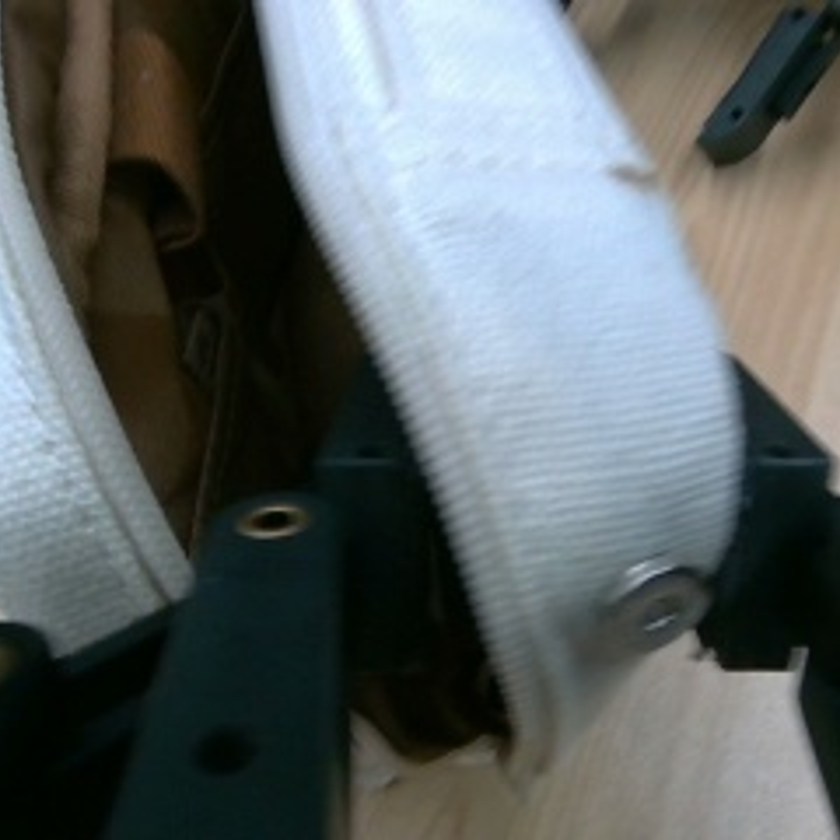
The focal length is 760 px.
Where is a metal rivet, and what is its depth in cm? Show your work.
Pixel: (663, 600)
Endpoints: (605, 632), (698, 576)
Apparent size = sqrt((698 - 605)^2 + (632 - 576)^2) = 109 px
Real size: about 1.1 cm
Distance = focal length * real size / apparent size = 760 * 1.1 / 109 = 7.7 cm
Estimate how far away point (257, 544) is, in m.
0.07
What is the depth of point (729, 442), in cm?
7.8
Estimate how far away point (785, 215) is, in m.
0.21
